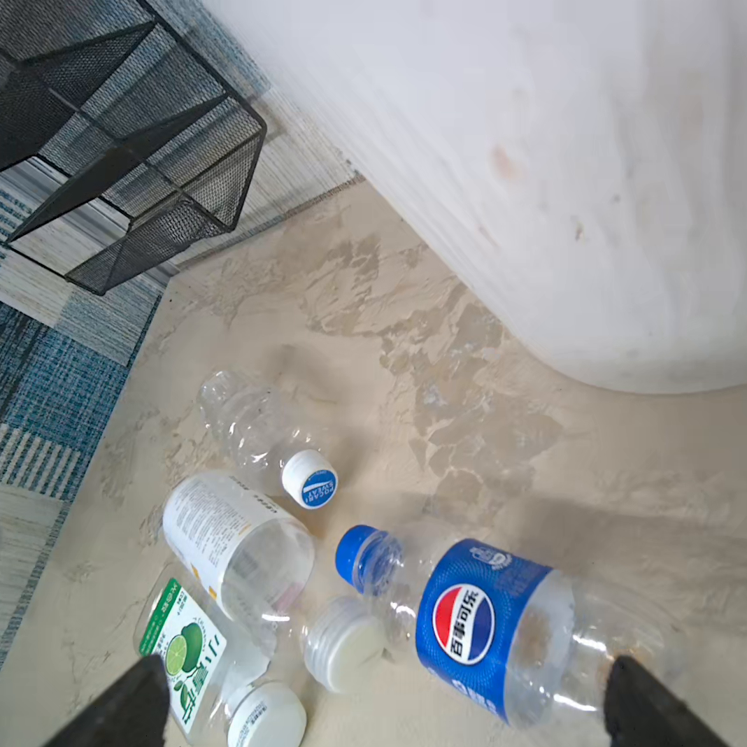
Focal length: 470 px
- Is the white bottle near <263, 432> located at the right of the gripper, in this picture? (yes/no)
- no
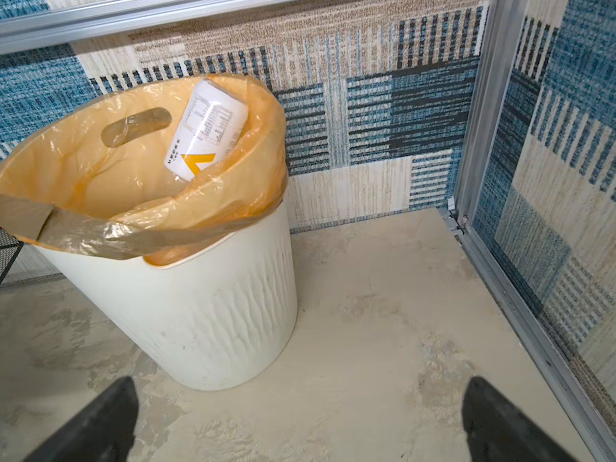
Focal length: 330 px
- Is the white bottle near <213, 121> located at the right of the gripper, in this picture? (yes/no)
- no
